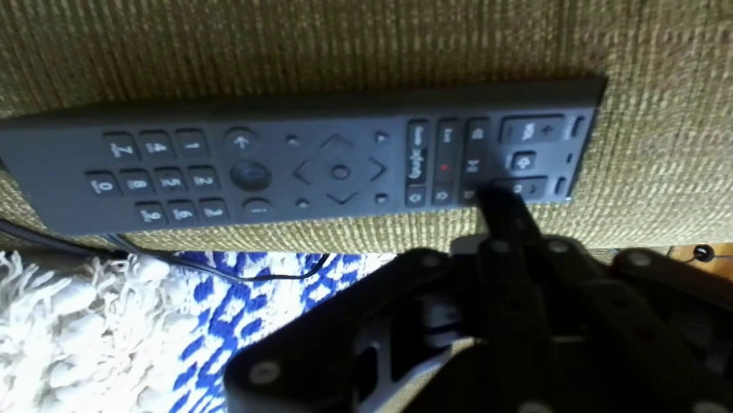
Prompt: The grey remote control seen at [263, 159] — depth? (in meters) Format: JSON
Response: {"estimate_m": 0.146}

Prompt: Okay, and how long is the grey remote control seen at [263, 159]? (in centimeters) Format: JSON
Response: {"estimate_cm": 16.8}

